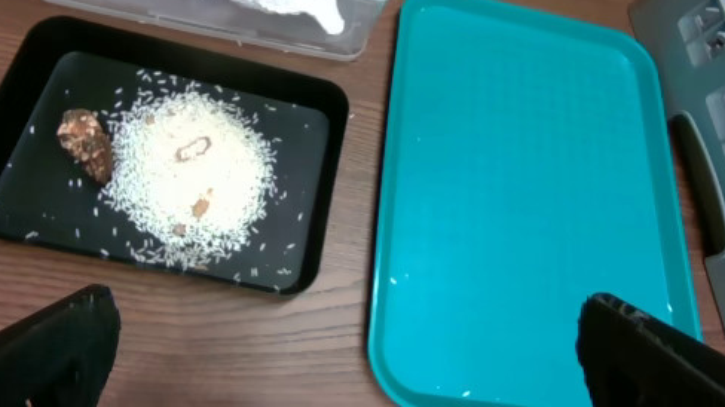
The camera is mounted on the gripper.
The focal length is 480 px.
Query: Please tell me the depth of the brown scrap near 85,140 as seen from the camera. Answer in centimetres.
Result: Depth: 37.7 centimetres.
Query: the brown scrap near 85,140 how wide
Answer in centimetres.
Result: Roughly 3.0 centimetres.
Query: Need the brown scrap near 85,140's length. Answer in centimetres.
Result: Roughly 6.0 centimetres.
